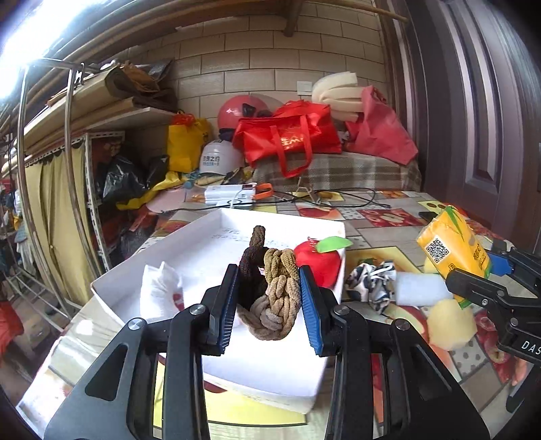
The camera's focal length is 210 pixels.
distance from the red apple plush seen at 318,262 to the black-white scrunchie seen at 372,281 - 7 centimetres
the black-white scrunchie seen at 372,281 distance from lens - 21 centimetres
farthest of the red apple plush seen at 318,262 and the white cloth seen at 157,291 - the red apple plush
shallower of the white foam roll seen at 421,289 and the white box seen at 216,250 - the white foam roll
point 332,244 compared to point 378,211, nearer - point 332,244
